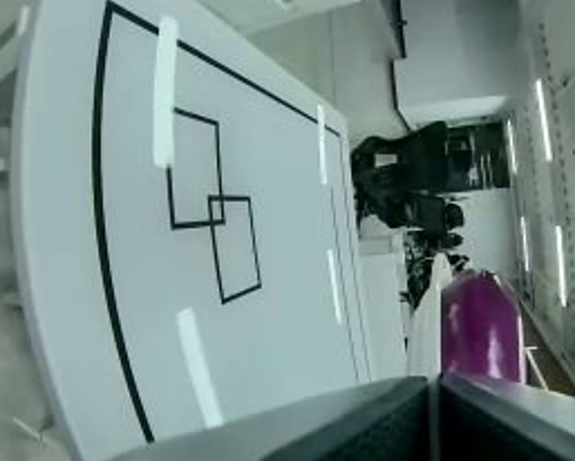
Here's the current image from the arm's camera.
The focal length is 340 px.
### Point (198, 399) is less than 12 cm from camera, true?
no

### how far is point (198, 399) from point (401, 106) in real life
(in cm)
around 460.2 cm

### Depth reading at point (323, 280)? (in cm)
around 50.1 cm

